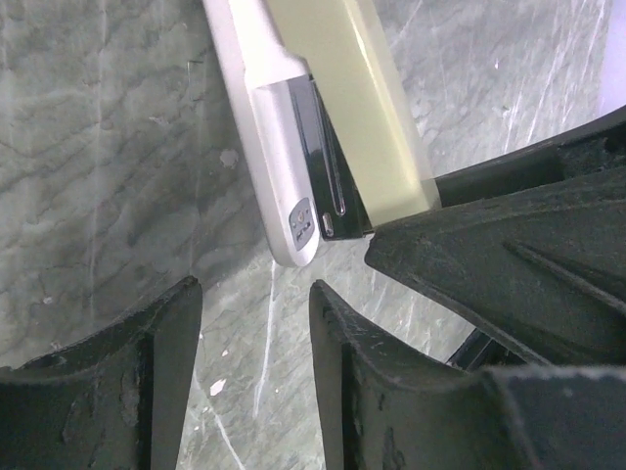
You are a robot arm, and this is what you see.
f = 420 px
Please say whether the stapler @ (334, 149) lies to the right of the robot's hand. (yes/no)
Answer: Yes
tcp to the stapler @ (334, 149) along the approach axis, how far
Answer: Approx. 20 millimeters.
